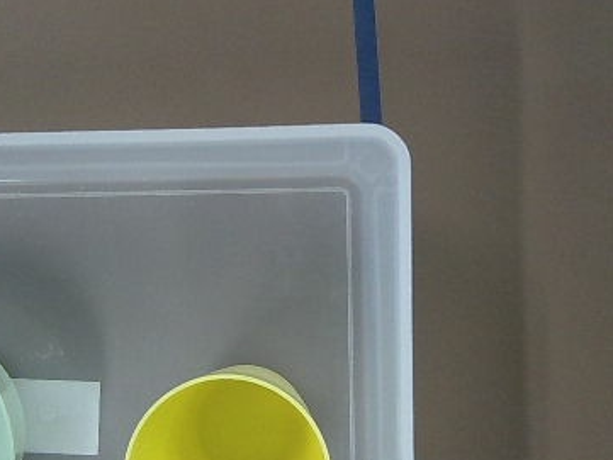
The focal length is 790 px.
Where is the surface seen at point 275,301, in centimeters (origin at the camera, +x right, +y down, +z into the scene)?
(-1.4, 3.4, 37.1)

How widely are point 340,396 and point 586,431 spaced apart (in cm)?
11.5

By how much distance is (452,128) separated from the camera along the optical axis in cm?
37.4

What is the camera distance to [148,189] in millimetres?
371

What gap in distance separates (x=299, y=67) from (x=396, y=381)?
0.162 m

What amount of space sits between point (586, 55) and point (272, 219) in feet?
0.544

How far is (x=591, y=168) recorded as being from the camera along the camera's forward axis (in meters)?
0.374

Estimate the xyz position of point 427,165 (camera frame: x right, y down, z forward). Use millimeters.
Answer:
(57, -30, 374)

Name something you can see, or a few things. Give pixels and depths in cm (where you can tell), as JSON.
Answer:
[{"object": "frosted white box", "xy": [389, 330]}, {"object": "white label", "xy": [56, 415], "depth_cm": 37.0}]

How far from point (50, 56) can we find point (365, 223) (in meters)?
0.170

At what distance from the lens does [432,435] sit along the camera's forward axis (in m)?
0.372

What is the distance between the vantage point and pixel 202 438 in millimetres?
358

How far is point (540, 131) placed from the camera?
37.4 cm

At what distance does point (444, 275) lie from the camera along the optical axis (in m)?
0.373

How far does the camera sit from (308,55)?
0.374m
